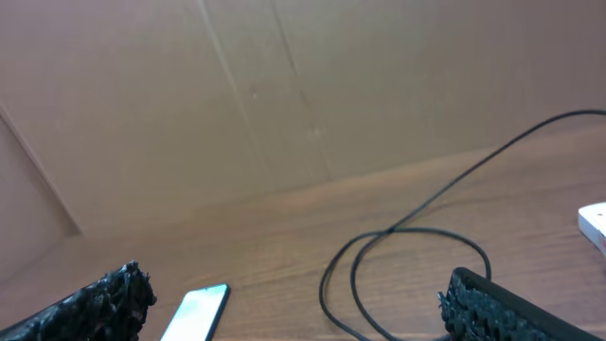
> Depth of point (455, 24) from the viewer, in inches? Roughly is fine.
Estimated at 19 inches.
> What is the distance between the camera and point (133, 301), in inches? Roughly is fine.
Approximately 3 inches.
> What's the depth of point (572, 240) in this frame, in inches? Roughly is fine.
Roughly 12 inches from the viewpoint.
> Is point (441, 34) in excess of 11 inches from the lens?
yes
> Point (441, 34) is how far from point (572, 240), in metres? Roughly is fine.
About 0.36 metres apart.
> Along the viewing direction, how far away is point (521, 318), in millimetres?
Its depth is about 65 millimetres.
